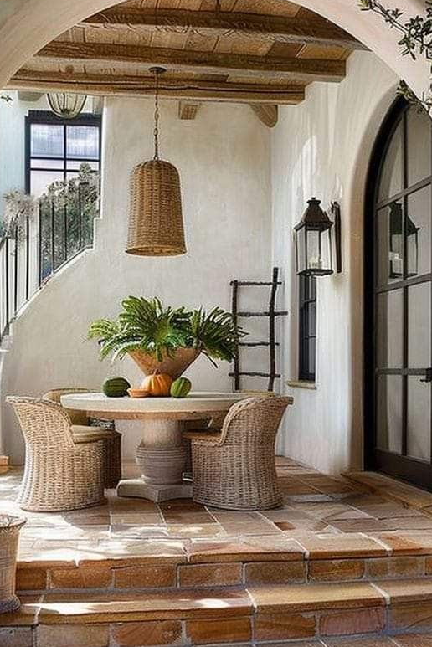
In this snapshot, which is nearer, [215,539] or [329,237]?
[215,539]

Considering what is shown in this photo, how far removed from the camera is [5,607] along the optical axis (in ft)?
9.17

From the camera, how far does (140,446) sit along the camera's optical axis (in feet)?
15.5

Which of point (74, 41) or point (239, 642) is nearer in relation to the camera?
point (239, 642)

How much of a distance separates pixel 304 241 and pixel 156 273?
195cm

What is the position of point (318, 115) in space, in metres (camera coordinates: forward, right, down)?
(5.81, 0.81, -1.63)

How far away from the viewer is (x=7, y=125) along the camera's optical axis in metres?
9.52

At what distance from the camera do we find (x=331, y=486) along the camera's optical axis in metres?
4.88

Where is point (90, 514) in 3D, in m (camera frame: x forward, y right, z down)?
(4.05, -0.71, 1.08)

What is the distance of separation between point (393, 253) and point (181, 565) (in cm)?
263

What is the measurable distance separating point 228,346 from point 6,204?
561 cm

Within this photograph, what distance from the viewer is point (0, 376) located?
6164 mm

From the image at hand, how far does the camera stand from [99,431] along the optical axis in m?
4.48

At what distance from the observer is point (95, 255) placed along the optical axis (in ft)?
21.9

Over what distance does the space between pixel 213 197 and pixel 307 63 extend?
6.64ft

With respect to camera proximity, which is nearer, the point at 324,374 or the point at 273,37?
the point at 273,37

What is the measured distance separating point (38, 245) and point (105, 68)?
8.31 feet

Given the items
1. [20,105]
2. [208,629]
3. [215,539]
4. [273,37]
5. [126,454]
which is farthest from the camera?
[20,105]

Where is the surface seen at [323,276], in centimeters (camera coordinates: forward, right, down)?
(558, 82, -36)

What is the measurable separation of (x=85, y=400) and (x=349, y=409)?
1874 millimetres

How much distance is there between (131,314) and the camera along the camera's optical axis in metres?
4.63

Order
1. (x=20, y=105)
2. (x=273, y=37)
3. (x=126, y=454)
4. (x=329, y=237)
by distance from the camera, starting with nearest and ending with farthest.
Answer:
(x=273, y=37) → (x=329, y=237) → (x=126, y=454) → (x=20, y=105)

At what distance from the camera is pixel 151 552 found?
3.13m
